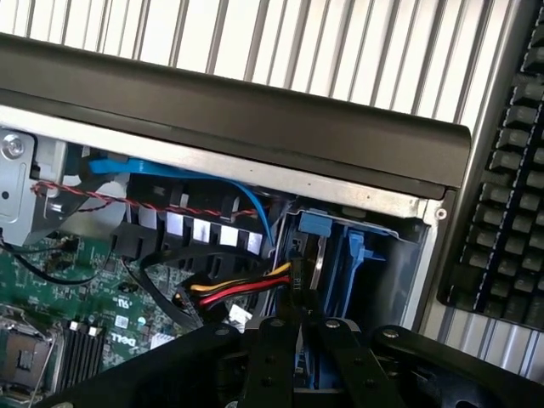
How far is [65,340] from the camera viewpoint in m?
0.34

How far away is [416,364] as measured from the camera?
3.52 inches

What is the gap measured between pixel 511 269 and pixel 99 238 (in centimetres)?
38.7

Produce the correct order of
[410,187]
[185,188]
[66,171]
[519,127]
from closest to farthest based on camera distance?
[410,187] → [66,171] → [185,188] → [519,127]

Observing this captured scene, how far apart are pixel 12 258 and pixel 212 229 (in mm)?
259

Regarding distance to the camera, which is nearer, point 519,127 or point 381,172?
point 381,172

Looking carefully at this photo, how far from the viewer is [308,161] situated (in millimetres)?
157

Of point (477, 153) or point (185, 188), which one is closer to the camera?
point (185, 188)

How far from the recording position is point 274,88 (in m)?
0.16

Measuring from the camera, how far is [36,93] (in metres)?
0.17

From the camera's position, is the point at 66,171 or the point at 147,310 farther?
the point at 147,310

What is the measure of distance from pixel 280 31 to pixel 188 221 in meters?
0.22

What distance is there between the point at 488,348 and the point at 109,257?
1.249 ft

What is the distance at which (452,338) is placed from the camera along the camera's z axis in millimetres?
326

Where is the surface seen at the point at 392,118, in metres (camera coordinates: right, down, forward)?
(0.056, -0.042, 0.156)

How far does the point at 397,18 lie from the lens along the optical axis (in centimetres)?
31.8

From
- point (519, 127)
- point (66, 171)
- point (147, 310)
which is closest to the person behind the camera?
point (66, 171)

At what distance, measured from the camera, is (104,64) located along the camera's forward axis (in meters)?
0.17

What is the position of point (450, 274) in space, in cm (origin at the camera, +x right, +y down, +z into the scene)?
(16.2, 6.1, 30.0)

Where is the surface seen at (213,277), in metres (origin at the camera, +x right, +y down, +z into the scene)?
(-0.043, 0.052, 0.249)

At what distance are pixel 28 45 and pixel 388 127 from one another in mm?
188

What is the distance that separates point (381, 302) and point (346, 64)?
230mm

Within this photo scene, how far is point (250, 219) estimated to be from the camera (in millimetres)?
231
